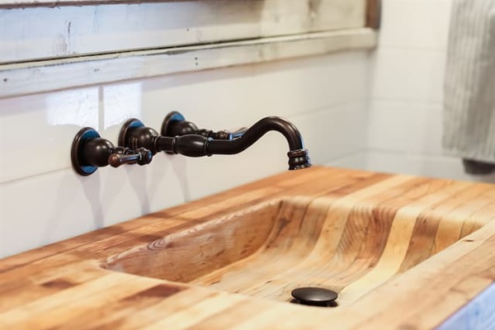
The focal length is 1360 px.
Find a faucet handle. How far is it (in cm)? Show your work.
Position in the image: (102, 153)
Opposite edges: (71, 149), (151, 157)
Apparent size = sqrt((151 - 71)^2 + (157 - 149)^2) = 80 px
True size: about 10.5 cm
Depth = focal length * true size / apparent size = 1360 * 10.5 / 80 = 178.5 cm
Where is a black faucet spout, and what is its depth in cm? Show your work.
Position in the image: (245, 142)
Opposite edges: (162, 140), (303, 142)
Apparent size = sqrt((303 - 162)^2 + (142 - 140)^2) = 141 px
True size: about 17.9 cm
Depth = focal length * true size / apparent size = 1360 * 17.9 / 141 = 172.7 cm
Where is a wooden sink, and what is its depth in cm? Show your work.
Position in the image: (297, 249)
Opposite edges: (102, 266), (478, 226)
Apparent size = sqrt((478 - 102)^2 + (266 - 226)^2) = 378 px
True size: about 54.8 cm
Depth = focal length * true size / apparent size = 1360 * 54.8 / 378 = 197.2 cm
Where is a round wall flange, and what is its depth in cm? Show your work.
Position in the image: (80, 153)
Opposite edges: (80, 174), (84, 127)
Apparent size = sqrt((84 - 80)^2 + (174 - 127)^2) = 47 px
True size: about 6.2 cm
Depth = focal length * true size / apparent size = 1360 * 6.2 / 47 = 179.4 cm
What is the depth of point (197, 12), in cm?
196.6
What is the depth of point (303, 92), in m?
2.294
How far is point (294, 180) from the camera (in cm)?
218.6
